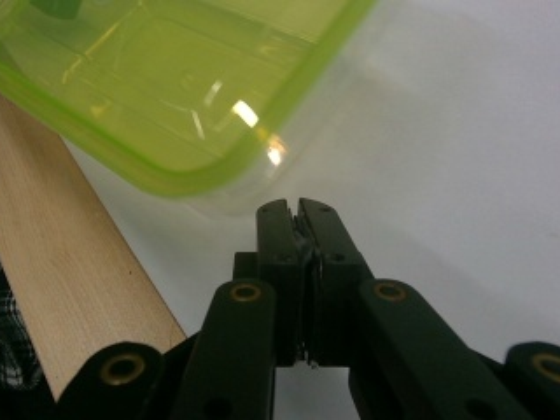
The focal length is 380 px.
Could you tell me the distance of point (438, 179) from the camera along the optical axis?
136 mm

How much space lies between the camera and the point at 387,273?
0.126 meters

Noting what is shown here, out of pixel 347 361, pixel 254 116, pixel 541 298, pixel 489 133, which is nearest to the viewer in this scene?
pixel 347 361

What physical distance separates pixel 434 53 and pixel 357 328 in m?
0.129

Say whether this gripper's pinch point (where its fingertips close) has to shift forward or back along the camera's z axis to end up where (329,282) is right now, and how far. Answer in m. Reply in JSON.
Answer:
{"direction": "back", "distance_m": 0.036}

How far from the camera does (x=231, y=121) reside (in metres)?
0.161

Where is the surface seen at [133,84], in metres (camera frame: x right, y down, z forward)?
(-0.069, -0.059, 0.176)

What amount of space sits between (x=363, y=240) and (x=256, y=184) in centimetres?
4.5

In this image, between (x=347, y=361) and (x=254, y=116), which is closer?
(x=347, y=361)

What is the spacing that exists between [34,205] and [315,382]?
14.9 cm

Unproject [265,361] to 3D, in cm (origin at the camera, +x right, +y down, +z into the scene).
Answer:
(-0.2, 2.2, 5.4)

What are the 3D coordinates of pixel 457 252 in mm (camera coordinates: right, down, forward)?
(57, 14, 126)

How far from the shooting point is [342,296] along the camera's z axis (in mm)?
77

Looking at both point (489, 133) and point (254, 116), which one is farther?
point (254, 116)

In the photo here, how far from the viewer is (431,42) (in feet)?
0.518

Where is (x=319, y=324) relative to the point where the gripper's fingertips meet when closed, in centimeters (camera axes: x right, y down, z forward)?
(0.5, 1.7, -3.4)

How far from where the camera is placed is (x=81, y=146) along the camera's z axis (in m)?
0.165

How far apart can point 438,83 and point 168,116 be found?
0.113m

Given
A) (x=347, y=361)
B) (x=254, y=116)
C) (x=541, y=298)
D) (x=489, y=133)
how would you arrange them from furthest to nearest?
(x=254, y=116) > (x=489, y=133) > (x=541, y=298) > (x=347, y=361)

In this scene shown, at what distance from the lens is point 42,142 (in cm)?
18.5

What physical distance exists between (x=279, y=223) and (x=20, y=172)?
157mm

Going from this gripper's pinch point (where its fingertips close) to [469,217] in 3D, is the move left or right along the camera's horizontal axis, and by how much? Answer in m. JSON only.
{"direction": "right", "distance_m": 0.060}

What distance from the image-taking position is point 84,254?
0.160 metres

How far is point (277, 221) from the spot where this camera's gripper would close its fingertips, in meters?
0.018

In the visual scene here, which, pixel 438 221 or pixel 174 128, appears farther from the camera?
pixel 174 128

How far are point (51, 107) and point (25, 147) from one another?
29mm

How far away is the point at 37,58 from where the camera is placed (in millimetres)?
194
